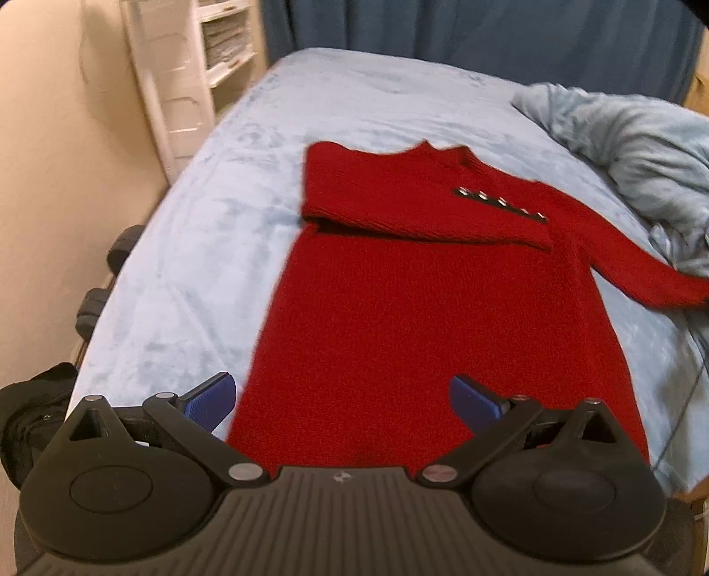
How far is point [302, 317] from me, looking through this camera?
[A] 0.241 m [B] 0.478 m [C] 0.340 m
[C] 0.340 m

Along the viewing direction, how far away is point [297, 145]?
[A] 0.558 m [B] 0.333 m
[A] 0.558 m

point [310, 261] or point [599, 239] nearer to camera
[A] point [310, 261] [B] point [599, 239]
[A] point [310, 261]

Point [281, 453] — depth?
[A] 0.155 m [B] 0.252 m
[B] 0.252 m

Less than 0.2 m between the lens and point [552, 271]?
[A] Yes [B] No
[B] No

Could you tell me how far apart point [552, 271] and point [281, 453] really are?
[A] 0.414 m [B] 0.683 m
[A] 0.414 m

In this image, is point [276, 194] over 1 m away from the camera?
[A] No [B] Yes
[A] No

